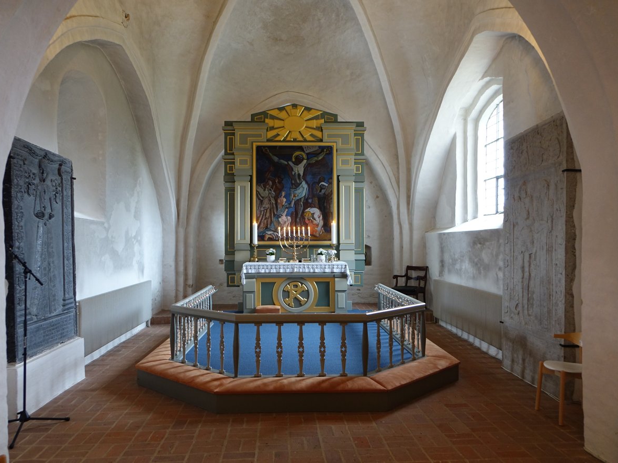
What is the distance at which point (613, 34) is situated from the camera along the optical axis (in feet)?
9.64

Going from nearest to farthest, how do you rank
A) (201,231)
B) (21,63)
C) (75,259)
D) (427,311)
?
1. (21,63)
2. (75,259)
3. (427,311)
4. (201,231)

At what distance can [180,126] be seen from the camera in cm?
980

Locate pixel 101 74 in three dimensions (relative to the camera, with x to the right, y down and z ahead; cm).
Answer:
(-348, -264, 707)

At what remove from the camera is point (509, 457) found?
3.27 m

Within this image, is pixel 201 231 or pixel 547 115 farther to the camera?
pixel 201 231

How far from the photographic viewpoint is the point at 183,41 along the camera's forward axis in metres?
8.70

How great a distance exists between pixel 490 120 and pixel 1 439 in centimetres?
878

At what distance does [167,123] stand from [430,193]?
6342 millimetres

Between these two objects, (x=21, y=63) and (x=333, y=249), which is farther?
(x=333, y=249)

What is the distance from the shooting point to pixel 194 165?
36.0 ft

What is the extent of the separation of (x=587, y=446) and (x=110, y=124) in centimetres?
786

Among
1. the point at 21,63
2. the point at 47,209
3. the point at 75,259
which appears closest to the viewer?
the point at 21,63

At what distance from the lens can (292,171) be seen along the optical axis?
10.0 meters

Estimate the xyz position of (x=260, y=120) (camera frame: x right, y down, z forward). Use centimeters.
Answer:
(-114, -264, 1000)

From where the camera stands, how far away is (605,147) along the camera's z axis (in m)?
3.21

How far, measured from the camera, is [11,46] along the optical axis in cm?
298

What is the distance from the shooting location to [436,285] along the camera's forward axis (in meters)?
9.24

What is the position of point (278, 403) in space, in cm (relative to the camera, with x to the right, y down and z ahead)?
(-30, 168, 411)

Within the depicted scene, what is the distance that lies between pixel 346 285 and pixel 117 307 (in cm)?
441

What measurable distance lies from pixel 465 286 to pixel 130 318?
240 inches

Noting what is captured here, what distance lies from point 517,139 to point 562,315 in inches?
88.9

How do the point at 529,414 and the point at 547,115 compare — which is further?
the point at 547,115
